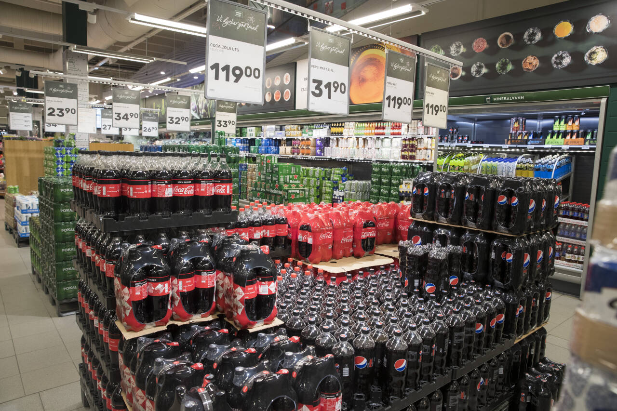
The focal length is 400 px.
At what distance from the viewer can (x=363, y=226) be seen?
13.7 ft

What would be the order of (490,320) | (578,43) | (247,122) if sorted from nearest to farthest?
(490,320)
(578,43)
(247,122)

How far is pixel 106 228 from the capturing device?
2.38m

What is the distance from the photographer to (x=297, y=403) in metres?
1.68

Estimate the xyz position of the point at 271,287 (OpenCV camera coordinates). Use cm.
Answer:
(-21, 46, 223)

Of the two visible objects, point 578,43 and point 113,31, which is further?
point 113,31

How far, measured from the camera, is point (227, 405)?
1.55m

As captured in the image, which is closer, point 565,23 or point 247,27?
point 247,27

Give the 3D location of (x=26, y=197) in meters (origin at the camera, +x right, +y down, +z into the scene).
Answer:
(-5.70, -0.16, 8.05)

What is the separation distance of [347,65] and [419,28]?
4.46 m

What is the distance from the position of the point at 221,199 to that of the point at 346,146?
21.7 ft

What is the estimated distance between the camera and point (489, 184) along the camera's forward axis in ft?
11.1

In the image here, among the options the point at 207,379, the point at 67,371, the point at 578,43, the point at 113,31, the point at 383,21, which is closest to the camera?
the point at 207,379

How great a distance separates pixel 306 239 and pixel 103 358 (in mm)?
1933

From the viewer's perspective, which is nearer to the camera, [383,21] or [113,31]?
[383,21]

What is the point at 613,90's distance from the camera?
555 cm

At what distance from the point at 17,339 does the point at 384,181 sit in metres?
5.97

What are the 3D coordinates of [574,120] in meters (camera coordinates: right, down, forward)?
(4.15, -1.33, 6.23)

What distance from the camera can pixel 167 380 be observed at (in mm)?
1637

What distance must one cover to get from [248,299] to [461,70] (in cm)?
662

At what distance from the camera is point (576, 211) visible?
19.9 ft

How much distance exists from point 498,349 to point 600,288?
3011 millimetres

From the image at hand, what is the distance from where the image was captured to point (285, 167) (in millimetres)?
7867
